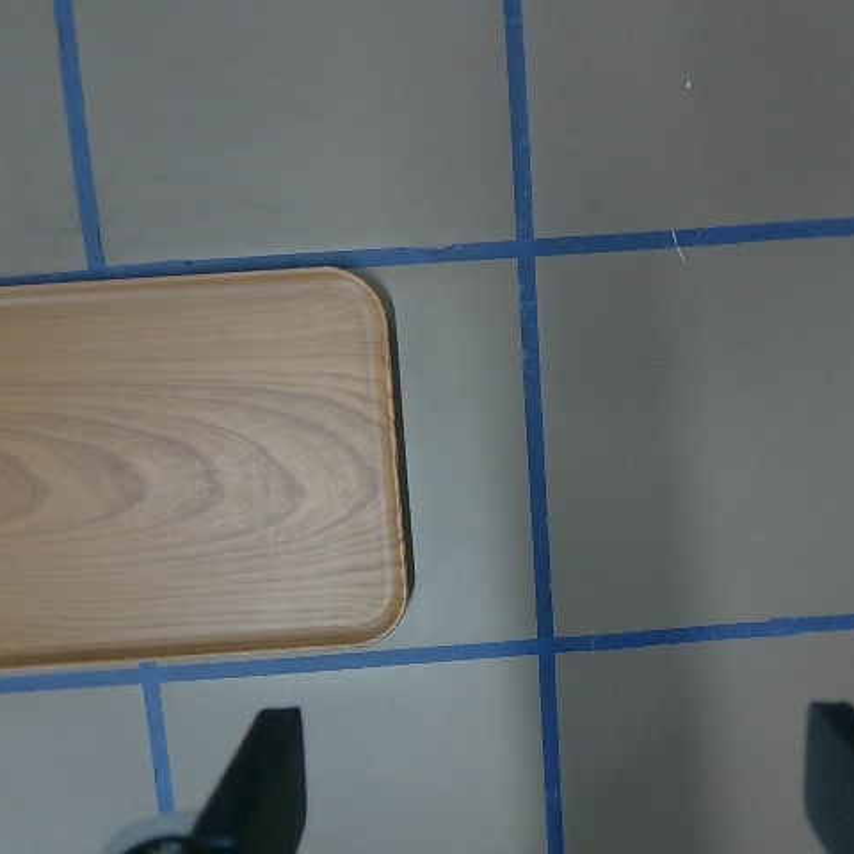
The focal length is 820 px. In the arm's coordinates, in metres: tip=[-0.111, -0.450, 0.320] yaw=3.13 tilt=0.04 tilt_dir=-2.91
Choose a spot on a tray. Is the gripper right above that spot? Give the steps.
Tray: pixel (157, 470)
Spot straight below the gripper: (489, 468)
Offset right in the picture ≈ -0.195 m
Offset up in the picture ≈ 0.006 m
Picture right, in the arm's axes = (cos(yaw), sin(yaw)) = (cos(3.13), sin(3.13)) = (-1.000, 0.012)
Picture up, in the arm's axes = (-sin(yaw), cos(yaw)) = (-0.012, -1.000)
Move = offset right × picture right + offset up × picture up = -0.195 × (-1.000, 0.012) + 0.006 × (-0.012, -1.000) = (0.195, -0.008) m
Target = tip + move = (-0.111, -0.450) + (0.195, -0.008) = (0.084, -0.458) m
Distance to move = √(0.195² + (-0.008)²) = 0.195 m
Lined up (within 0.02 m)? 0.195 ≥ 0.02, so no
